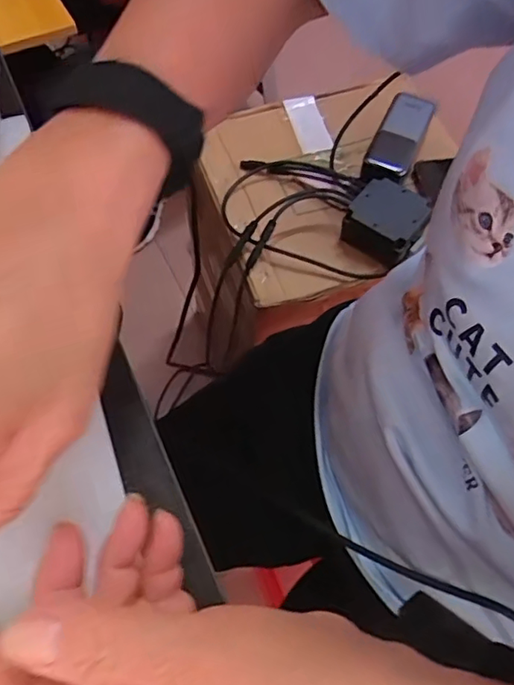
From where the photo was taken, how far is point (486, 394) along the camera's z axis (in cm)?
27.8

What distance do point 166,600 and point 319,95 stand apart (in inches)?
28.51

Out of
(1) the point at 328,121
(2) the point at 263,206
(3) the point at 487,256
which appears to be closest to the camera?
(3) the point at 487,256

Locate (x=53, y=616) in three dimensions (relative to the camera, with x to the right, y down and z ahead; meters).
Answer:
(-0.062, 0.083, 0.172)

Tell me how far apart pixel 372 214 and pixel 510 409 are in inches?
16.10

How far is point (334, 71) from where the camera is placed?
0.768m

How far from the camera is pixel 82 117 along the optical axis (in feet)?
0.674

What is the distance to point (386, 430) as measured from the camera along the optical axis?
0.344 metres

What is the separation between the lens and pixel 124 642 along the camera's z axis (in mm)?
164

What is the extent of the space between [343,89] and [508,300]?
2.053 ft

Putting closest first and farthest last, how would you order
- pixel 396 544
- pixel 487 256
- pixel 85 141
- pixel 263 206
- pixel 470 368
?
pixel 85 141 < pixel 487 256 < pixel 470 368 < pixel 396 544 < pixel 263 206

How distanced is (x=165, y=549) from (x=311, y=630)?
6.9 centimetres

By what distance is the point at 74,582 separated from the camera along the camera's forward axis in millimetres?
213

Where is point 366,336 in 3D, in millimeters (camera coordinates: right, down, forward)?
(78, -4, 397)

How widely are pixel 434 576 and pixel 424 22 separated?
12.03 inches

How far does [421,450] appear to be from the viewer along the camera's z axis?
12.84 inches

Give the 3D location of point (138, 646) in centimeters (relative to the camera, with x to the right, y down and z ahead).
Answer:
(-3.4, 8.7, 16.3)

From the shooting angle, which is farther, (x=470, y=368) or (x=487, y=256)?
(x=470, y=368)

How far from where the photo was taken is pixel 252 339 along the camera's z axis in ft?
2.205

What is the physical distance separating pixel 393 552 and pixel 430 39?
29.5 centimetres

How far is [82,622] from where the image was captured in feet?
0.558

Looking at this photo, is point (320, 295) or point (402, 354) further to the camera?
point (320, 295)

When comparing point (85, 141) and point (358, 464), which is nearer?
point (85, 141)
